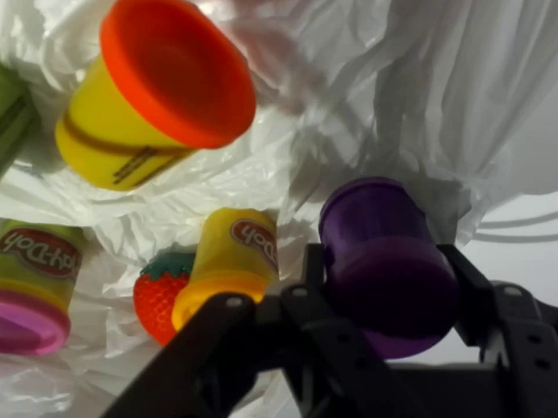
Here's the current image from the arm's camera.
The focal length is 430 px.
Q: What's the camera depth reading for the orange-lidded tub located at [156, 98] (centimetres)? Format: JSON
A: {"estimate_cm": 11.6}
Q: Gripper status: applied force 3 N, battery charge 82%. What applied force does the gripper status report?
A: 3 N
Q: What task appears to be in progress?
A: A gripper appears to be picking up or putting down a small tub.
Q: Judging from the image, how far is the purple tub located at [379, 256] from the surface at [203, 263] (centimetres)? Format: JSON
A: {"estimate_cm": 8.5}
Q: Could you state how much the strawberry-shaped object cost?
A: The price of the strawberry-shaped object cannot be determined from the photo.
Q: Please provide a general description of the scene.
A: Several small plastic tubs with lids in various colours, some bearing Play-Doh labels, lie on crumpled white plastic. A red strawberry-shaped object with a green top rests among them. Dark gripper fingers at the lower edge of the view are positioned around one of the tubs.
